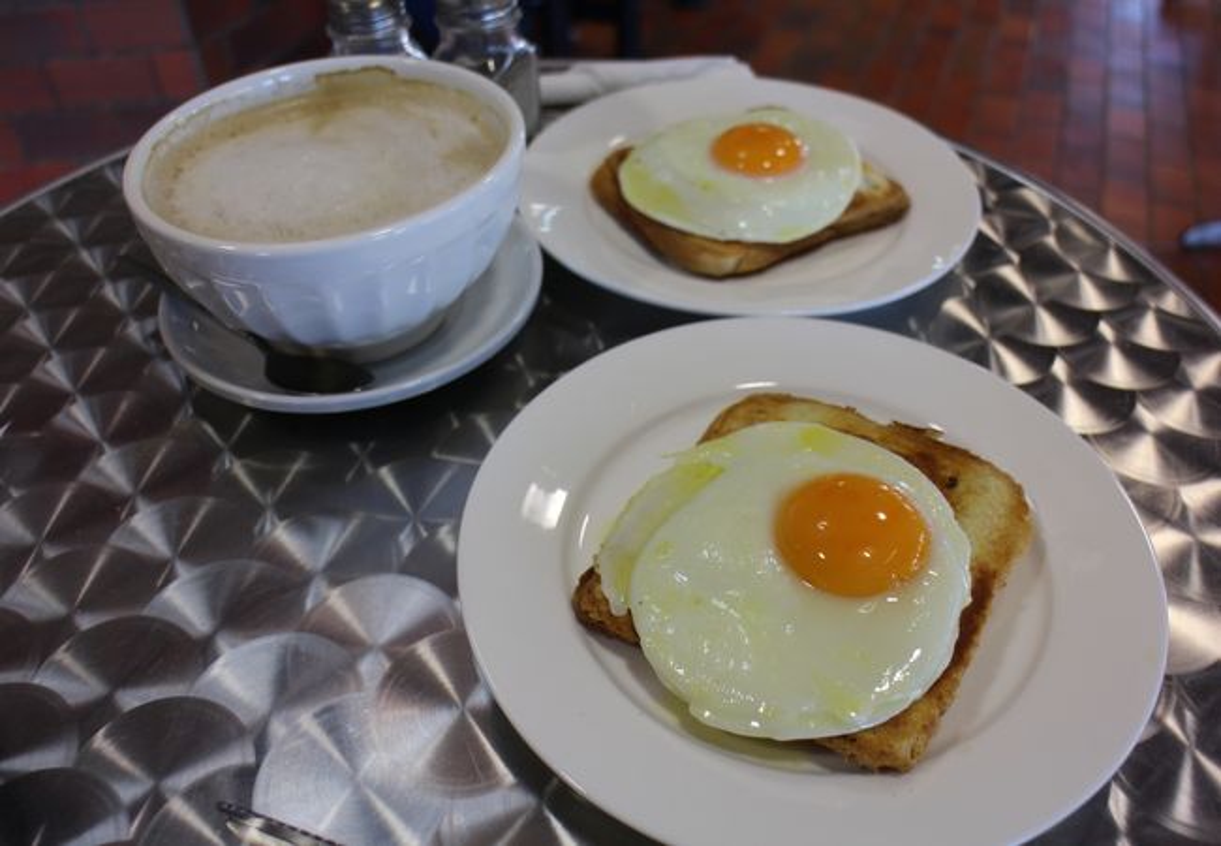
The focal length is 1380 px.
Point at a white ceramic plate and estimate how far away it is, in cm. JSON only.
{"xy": [791, 279], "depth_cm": 58.2}
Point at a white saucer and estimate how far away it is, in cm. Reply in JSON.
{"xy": [391, 375], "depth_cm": 52.2}
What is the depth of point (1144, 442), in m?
0.52
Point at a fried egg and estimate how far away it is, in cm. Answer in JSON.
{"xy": [789, 579], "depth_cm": 43.2}
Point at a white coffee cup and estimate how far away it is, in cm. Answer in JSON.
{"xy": [352, 264], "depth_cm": 46.7}
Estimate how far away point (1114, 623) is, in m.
0.43
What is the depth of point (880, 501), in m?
0.45
